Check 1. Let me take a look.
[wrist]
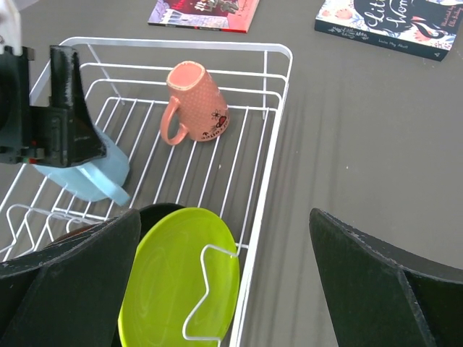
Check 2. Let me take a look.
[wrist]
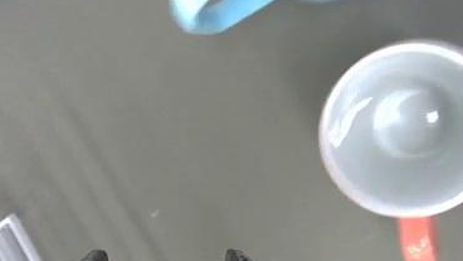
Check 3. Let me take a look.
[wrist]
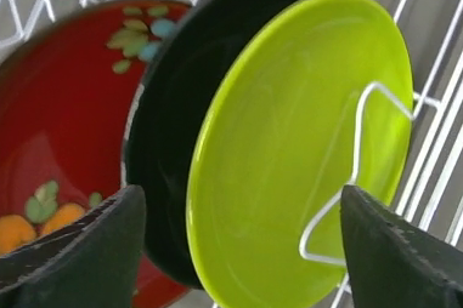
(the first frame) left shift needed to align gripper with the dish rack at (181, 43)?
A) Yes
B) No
A
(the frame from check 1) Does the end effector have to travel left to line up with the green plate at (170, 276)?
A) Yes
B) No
A
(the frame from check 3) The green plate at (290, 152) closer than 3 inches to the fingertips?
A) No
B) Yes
B
